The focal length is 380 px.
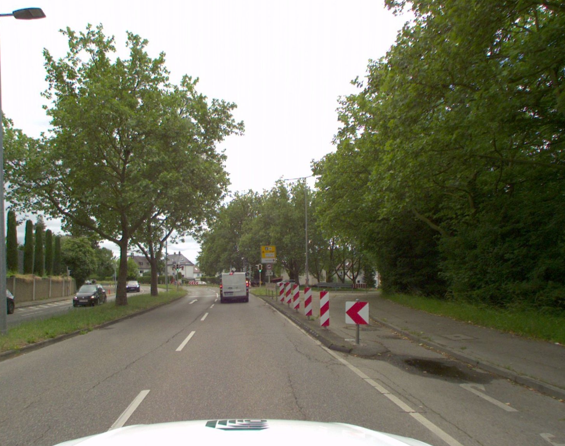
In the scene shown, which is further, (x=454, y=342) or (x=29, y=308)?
(x=29, y=308)

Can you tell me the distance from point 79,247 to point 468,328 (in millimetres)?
49655

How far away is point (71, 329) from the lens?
10255mm

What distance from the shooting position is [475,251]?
14.9 metres

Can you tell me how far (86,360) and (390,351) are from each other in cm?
637

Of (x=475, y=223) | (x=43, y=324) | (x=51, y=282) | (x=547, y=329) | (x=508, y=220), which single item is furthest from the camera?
(x=51, y=282)

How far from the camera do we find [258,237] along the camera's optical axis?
55582 mm

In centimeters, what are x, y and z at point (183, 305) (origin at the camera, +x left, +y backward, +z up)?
(614, -2185, -498)

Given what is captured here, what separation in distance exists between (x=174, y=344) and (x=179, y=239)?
25889 millimetres

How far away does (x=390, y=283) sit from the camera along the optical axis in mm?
24635

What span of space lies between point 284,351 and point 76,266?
4809cm

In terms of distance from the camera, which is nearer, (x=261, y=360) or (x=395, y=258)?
(x=261, y=360)

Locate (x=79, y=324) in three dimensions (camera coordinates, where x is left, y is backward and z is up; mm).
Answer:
(6598, -11018, -3194)

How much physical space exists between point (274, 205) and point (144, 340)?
171 ft

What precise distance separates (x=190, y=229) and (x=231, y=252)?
35.9 m

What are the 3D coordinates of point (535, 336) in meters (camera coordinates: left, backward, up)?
(-5.41, -8.77, -2.51)

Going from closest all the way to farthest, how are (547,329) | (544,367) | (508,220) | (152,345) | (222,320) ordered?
(544,367) < (152,345) < (547,329) < (222,320) < (508,220)

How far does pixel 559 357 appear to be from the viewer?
6.96 meters

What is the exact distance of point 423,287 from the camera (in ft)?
78.3

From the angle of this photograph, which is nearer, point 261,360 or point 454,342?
point 261,360

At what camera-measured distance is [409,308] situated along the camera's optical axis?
55.9ft

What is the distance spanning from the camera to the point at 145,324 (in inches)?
497

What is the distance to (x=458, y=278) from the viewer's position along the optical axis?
49.2 feet
